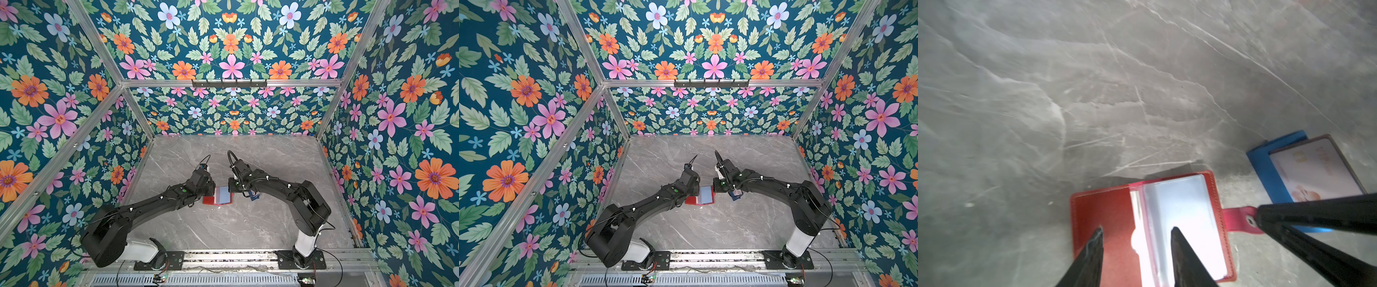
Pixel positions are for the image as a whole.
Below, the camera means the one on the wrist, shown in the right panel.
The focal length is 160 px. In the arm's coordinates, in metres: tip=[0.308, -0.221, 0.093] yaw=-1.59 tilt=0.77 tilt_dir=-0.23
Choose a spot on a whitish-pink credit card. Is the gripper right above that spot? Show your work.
Whitish-pink credit card: pixel (1313, 171)
Where the gripper would land: (1127, 216)
Error right in the picture ≈ 0.200 m
Error up in the picture ≈ 0.043 m
Picture right, in the arm's axes = (cos(yaw), sin(yaw)) = (cos(-1.59), sin(-1.59)) = (-0.019, -1.000)
Picture up, in the arm's axes = (-sin(yaw), cos(yaw)) = (1.000, -0.019)
Move = error right * picture right + error up * picture up = 0.200 * (-0.019, -1.000) + 0.043 * (1.000, -0.019) = (0.039, -0.201) m
New position = tip + move = (0.308, -0.221) + (0.039, -0.201) = (0.347, -0.422) m
Length of the move = sqrt(0.039^2 + (-0.201)^2) = 0.205 m
Lined up (within 0.02 m)? 0.205 >= 0.02, so no
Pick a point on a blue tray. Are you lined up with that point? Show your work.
Blue tray: pixel (1266, 169)
Where the gripper would land: (1127, 216)
Error right in the picture ≈ 0.174 m
Error up in the picture ≈ 0.048 m
Picture right, in the arm's axes = (cos(yaw), sin(yaw)) = (cos(-1.59), sin(-1.59)) = (-0.019, -1.000)
Picture up, in the arm's axes = (-sin(yaw), cos(yaw)) = (1.000, -0.019)
Move = error right * picture right + error up * picture up = 0.174 * (-0.019, -1.000) + 0.048 * (1.000, -0.019) = (0.045, -0.175) m
New position = tip + move = (0.308, -0.221) + (0.045, -0.175) = (0.353, -0.396) m
Length of the move = sqrt(0.045^2 + (-0.175)^2) = 0.181 m
Lined up (within 0.02 m)? 0.181 >= 0.02, so no
